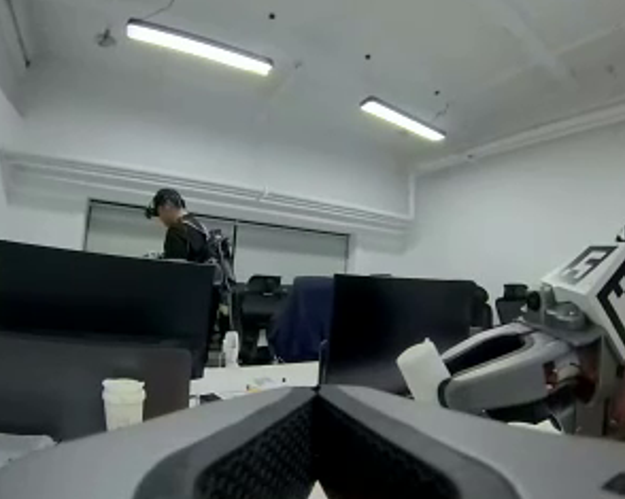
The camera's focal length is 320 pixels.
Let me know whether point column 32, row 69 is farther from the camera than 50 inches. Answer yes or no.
Yes
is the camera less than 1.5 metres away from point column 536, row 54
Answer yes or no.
No
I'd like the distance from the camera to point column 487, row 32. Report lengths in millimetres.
About 2429 millimetres
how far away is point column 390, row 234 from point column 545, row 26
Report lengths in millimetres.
About 3488 millimetres
